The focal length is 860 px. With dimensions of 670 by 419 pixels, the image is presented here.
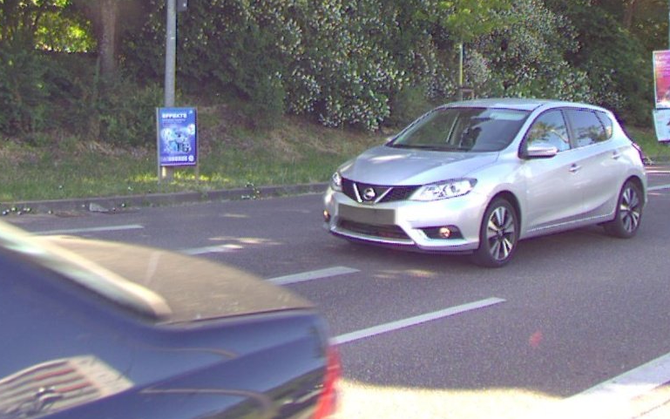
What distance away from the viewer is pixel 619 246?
9580 millimetres

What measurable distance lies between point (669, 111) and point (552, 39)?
4.89 metres

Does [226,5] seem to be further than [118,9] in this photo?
Yes

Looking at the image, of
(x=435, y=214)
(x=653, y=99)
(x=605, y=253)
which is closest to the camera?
(x=435, y=214)

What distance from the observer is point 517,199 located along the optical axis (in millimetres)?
8600

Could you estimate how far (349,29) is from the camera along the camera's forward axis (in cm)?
2218

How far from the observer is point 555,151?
8.82m

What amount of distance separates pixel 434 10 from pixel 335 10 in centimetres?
542

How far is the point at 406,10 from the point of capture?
997 inches

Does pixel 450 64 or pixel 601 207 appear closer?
pixel 601 207

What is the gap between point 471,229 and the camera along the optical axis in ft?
26.4

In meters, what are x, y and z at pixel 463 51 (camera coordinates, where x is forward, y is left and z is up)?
(23.49, -3.36, 4.04)

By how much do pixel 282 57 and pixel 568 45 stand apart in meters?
13.9

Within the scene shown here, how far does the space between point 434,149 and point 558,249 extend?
1.63 meters

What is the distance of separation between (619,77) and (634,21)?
122 inches

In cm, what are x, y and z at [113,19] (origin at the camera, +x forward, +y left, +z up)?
(1588, 420, 345)

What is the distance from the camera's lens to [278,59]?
788 inches

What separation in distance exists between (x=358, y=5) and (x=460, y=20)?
10.3ft

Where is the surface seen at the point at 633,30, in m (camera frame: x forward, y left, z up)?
(31.84, -10.28, 6.11)

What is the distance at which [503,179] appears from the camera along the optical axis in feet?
27.0

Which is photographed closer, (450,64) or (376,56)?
(376,56)

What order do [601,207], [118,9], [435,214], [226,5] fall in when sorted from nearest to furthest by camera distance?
[435,214] → [601,207] → [118,9] → [226,5]

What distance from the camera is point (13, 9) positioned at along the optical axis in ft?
63.7
